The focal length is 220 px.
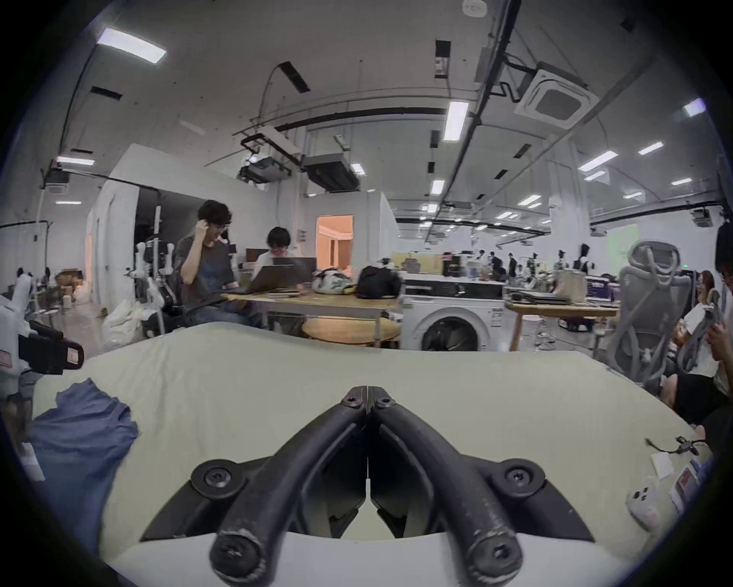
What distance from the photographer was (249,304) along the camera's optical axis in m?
1.321

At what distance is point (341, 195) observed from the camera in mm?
5925

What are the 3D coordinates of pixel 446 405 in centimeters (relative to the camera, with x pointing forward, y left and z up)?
(47.1, -19.8, -27.8)

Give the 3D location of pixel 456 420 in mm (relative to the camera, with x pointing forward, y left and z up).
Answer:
(407, -201, -285)

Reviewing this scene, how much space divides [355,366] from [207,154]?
6437mm

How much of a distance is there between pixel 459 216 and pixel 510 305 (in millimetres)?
7836

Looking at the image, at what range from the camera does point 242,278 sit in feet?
12.606

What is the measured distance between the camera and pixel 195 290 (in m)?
1.139

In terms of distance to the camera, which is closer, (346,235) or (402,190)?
(346,235)

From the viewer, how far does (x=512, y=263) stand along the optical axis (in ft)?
19.892

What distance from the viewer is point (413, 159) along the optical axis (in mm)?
6816

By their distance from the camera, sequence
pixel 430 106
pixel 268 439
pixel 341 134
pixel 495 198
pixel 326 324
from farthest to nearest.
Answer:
pixel 495 198 → pixel 341 134 → pixel 430 106 → pixel 326 324 → pixel 268 439

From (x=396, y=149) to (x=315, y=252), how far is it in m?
4.445

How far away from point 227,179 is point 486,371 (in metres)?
5.828

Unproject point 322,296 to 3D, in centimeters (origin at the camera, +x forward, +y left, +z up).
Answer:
(114.1, 23.4, -1.3)

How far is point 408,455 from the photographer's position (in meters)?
0.061

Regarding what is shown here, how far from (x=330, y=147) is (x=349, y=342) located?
702.4 cm

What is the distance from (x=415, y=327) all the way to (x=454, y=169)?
577.1 cm

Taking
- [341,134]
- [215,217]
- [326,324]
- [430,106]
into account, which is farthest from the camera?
[341,134]

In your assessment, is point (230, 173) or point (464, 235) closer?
point (230, 173)

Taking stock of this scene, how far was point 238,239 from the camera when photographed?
14.837 feet

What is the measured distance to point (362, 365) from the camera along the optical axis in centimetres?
71.6

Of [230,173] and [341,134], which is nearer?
[230,173]
